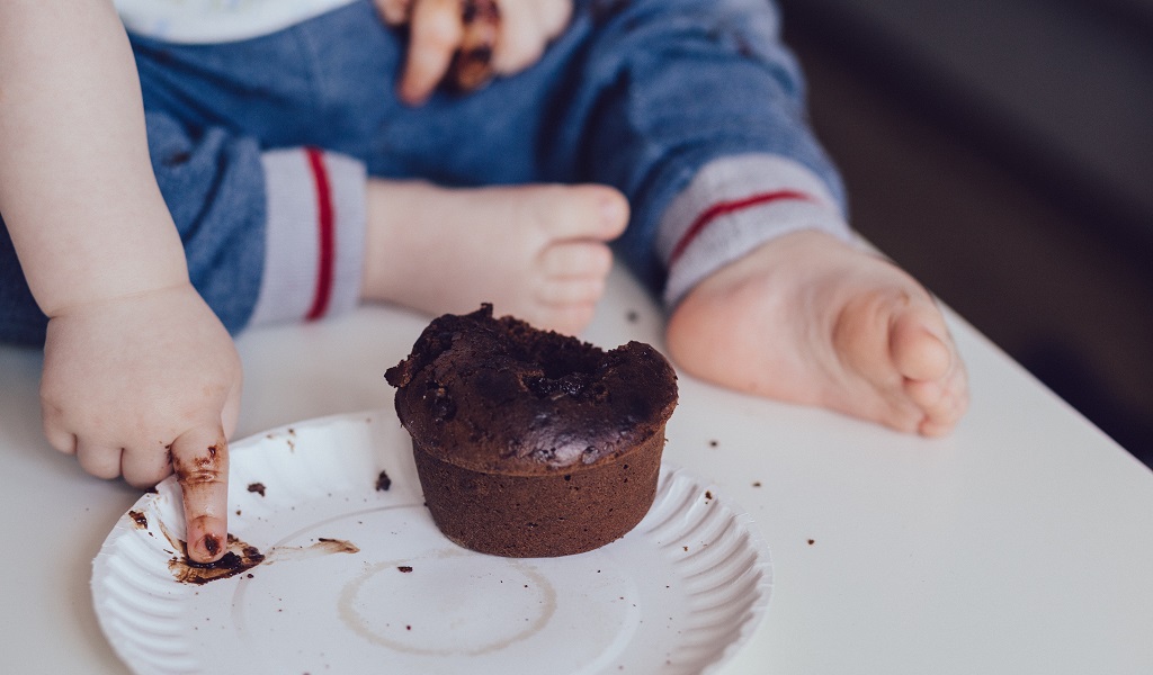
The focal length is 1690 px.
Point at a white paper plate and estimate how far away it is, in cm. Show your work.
Position in the image: (420, 578)
Edge pixels: (97, 565), (766, 592)
Size in the image = √((766 − 97)² + (592 − 565)²) = 670 px
Actual size ≈ 17.3 cm
Depth = focal length × actual size / size in the image = 1690 × 17.3 / 670 = 43.6 cm
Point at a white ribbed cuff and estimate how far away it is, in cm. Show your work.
Position in the image: (739, 214)
Edge pixels: (659, 251), (820, 180)
Size in the image = √((820 − 659)² + (251 − 180)²) = 176 px
Actual size ≈ 6.1 cm
Depth = focal length × actual size / size in the image = 1690 × 6.1 / 176 = 58.6 cm
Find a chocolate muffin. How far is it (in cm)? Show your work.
Position in the image: (533, 433)
Edge pixels: (385, 376), (658, 473)
Size in the image = √((658 − 385)² + (473 − 376)²) = 290 px
Actual size ≈ 7.6 cm
Depth = focal length × actual size / size in the image = 1690 × 7.6 / 290 = 44.3 cm
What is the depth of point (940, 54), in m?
0.763
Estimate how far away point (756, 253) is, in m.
0.566
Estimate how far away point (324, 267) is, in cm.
57.0
